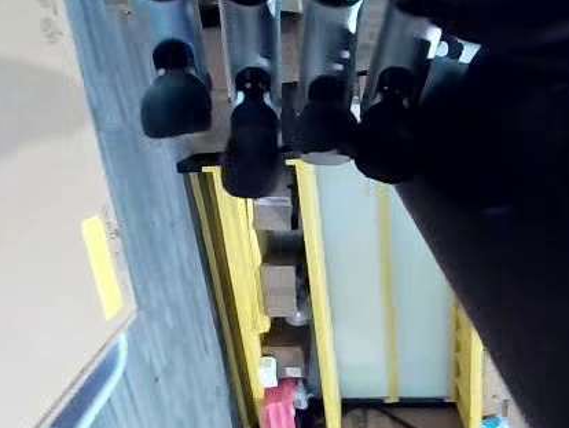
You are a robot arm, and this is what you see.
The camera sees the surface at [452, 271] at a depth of 0.094 m.
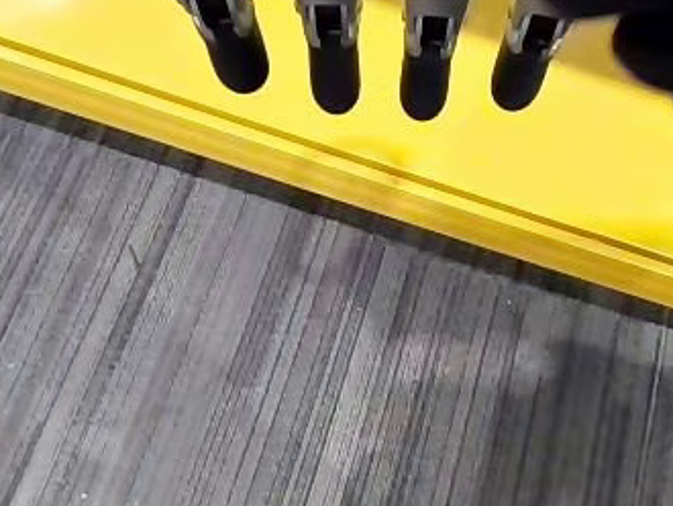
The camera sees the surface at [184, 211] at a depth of 0.687 m.
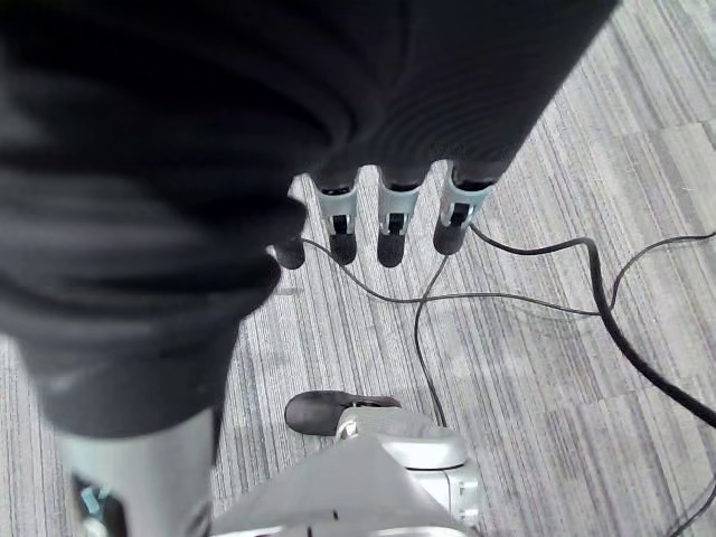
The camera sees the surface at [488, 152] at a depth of 0.093 m.
